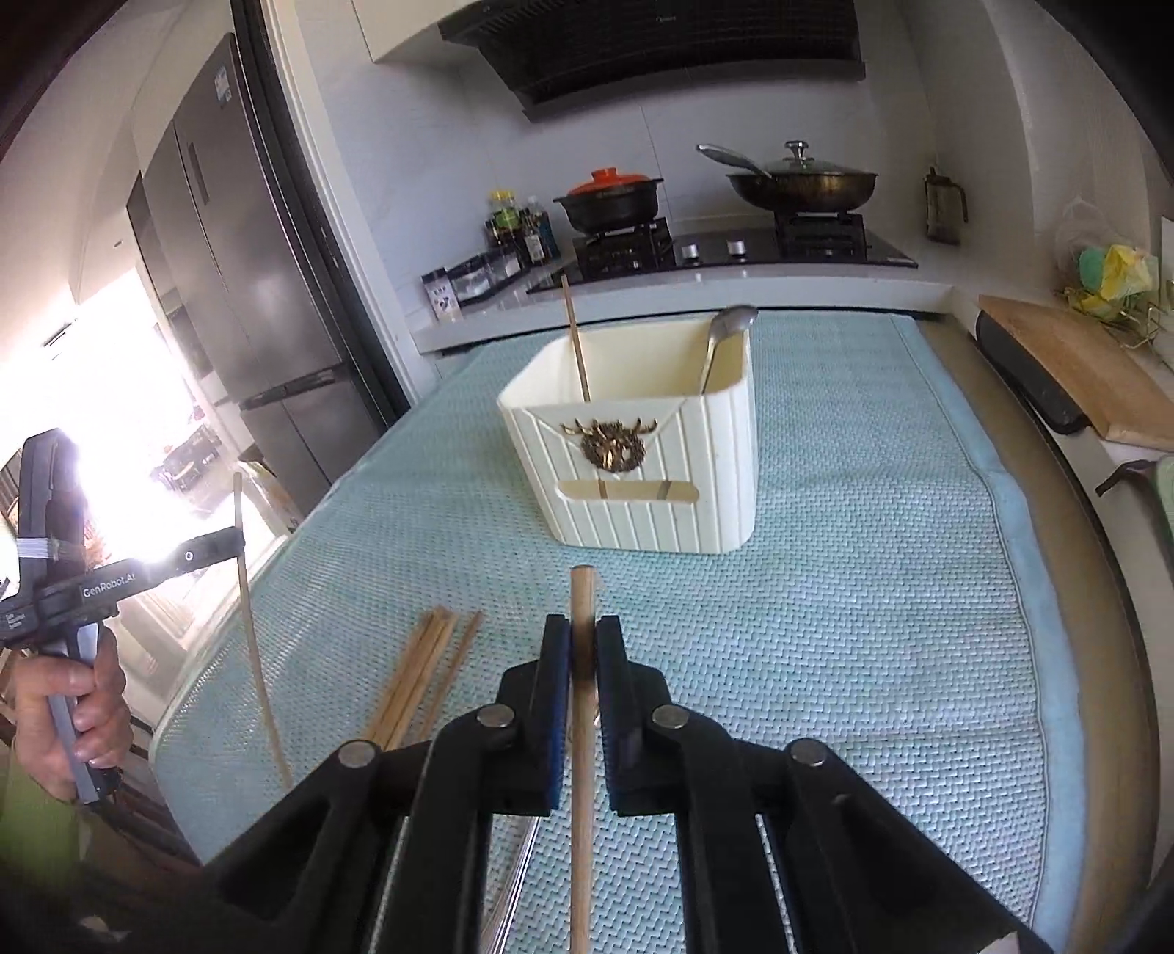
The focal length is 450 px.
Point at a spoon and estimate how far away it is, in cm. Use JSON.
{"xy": [735, 319], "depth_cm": 28.5}
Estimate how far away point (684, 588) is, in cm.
29.1
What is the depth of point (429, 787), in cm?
5.3
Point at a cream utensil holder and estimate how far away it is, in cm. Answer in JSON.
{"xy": [654, 465], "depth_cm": 26.5}
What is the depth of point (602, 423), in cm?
25.5
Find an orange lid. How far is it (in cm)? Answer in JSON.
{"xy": [605, 177], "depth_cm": 76.6}
